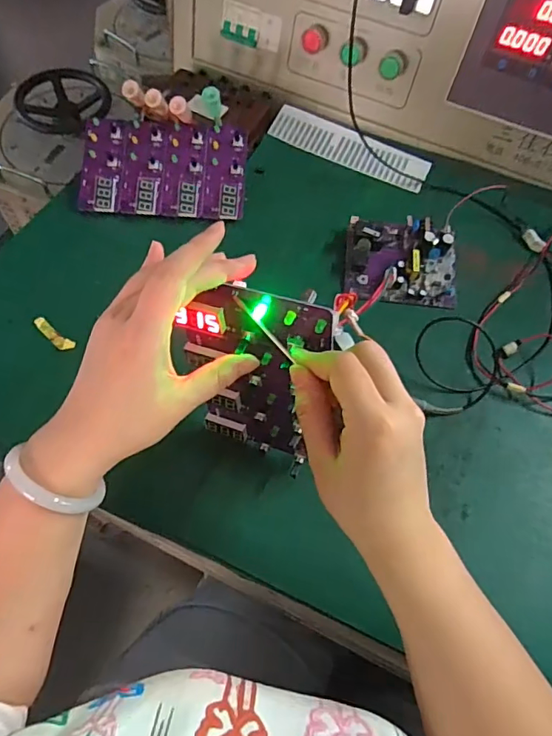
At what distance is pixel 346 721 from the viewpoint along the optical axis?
11.79 inches

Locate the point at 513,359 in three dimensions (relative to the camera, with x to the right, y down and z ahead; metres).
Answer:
(0.242, -0.009, 0.513)

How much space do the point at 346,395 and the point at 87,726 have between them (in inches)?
8.53

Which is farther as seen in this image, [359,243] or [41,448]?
[359,243]

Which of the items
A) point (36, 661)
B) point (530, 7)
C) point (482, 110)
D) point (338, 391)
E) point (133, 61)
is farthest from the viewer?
point (133, 61)

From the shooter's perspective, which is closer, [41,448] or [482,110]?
[41,448]

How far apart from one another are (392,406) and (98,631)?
1.035 m

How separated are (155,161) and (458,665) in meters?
0.560

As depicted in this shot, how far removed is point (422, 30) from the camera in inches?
21.67

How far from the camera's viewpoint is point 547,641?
412mm

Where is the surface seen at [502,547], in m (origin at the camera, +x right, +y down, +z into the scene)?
(0.196, 0.155, 0.437)

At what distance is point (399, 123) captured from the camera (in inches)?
24.54

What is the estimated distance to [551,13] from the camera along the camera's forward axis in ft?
1.632

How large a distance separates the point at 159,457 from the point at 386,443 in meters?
0.252

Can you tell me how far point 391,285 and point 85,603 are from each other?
936 mm

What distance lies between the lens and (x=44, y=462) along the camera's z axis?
29.2cm

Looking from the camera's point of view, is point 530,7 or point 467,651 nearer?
point 467,651

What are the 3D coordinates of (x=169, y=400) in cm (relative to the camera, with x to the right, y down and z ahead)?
(-6.4, 2.0, 30.3)

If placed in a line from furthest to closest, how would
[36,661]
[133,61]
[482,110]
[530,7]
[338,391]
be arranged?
1. [133,61]
2. [482,110]
3. [530,7]
4. [36,661]
5. [338,391]

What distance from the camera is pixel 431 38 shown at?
553 millimetres

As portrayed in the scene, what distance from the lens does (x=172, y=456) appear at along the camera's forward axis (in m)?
0.459

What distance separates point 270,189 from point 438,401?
0.403 meters

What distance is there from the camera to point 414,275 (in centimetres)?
54.4
